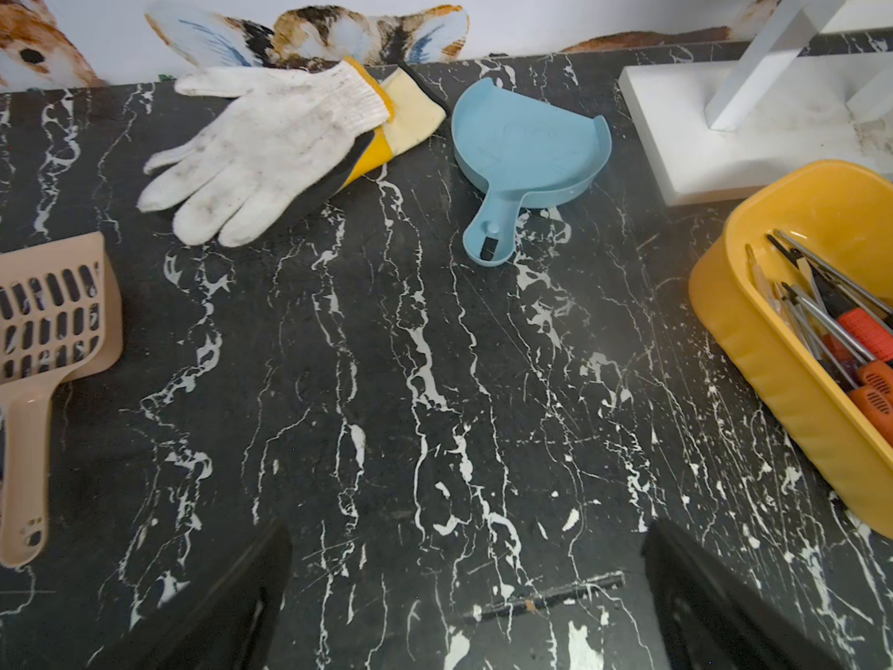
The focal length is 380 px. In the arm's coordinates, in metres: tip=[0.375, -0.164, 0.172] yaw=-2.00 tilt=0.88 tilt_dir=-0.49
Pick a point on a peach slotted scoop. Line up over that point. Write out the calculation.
Peach slotted scoop: pixel (35, 329)
Going straight down, the gripper lands at: (454, 517)
Gap right in the image ≈ -0.298 m
Gap up in the image ≈ 0.112 m
Image right, in the arm's axes = (cos(yaw), sin(yaw)) = (cos(-2.00), sin(-2.00)) = (-0.416, -0.909)
Image up, in the arm's axes = (-sin(yaw), cos(yaw)) = (0.909, -0.416)
Move = gap right * image right + gap up * image up = -0.298 * (-0.416, -0.909) + 0.112 * (0.909, -0.416) = (0.226, 0.224) m
Goal = tip + move = (0.375, -0.164) + (0.226, 0.224) = (0.601, 0.060) m
Distance to move = sqrt(0.226^2 + 0.224^2) = 0.318 m
Lined up to begin with (within 0.02 m)? 0.318 >= 0.02, so no
